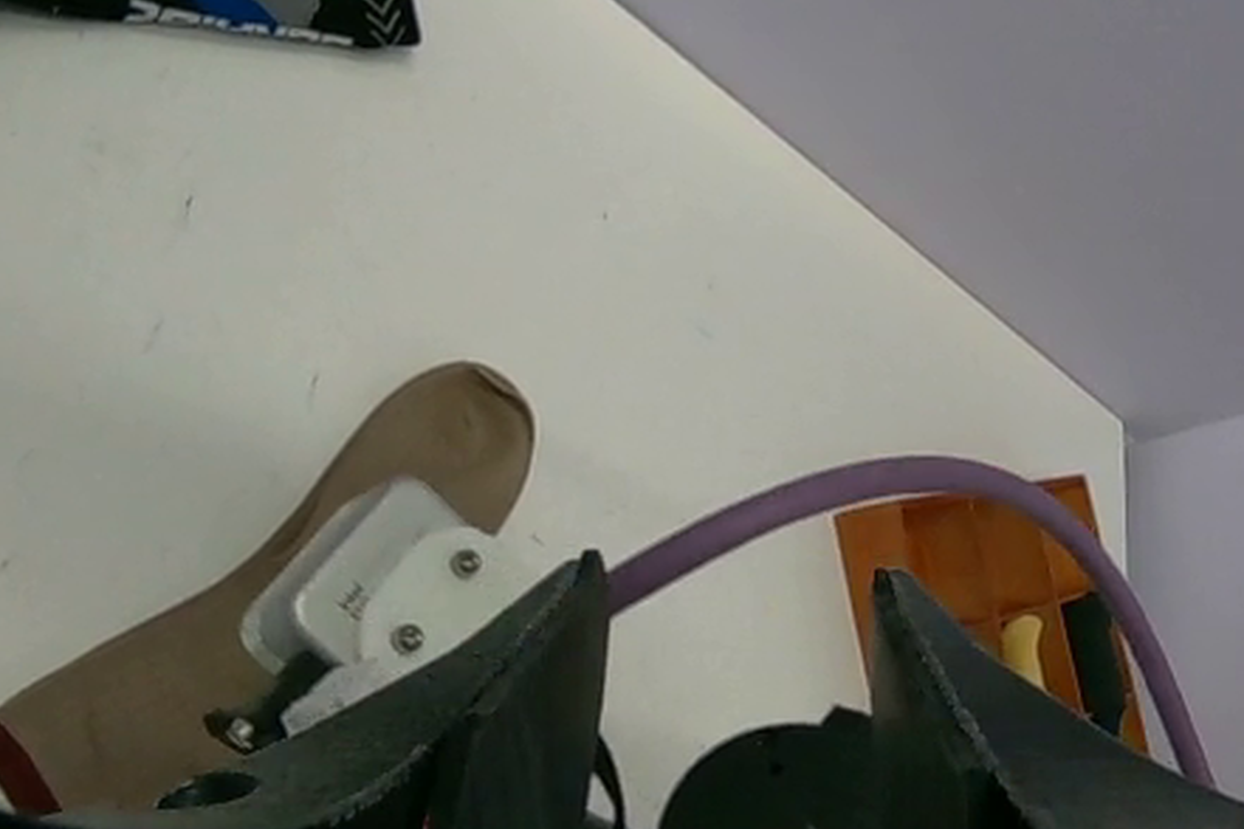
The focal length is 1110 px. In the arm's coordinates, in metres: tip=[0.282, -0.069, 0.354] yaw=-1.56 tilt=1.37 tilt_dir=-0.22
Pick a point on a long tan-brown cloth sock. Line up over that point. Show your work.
Long tan-brown cloth sock: at (102, 731)
Going straight down, the gripper lands at: (10, 761)
Gap right in the image ≈ 0.025 m
Gap up in the image ≈ 0.012 m
Image right, in the arm's axes = (cos(yaw), sin(yaw)) = (cos(-1.56), sin(-1.56)) = (0.011, -1.000)
Image up, in the arm's axes = (-sin(yaw), cos(yaw)) = (1.000, 0.011)
Move = gap right × image right + gap up × image up = 0.025 × (0.011, -1.000) + 0.012 × (1.000, 0.011) = (0.012, -0.025) m
Goal = tip + move = (0.282, -0.069) + (0.012, -0.025) = (0.294, -0.094) m
Length of the move = √(0.012² + (-0.025)²) = 0.028 m
Lined up before moving (within 0.02 m)? 0.028 ≥ 0.02, so no
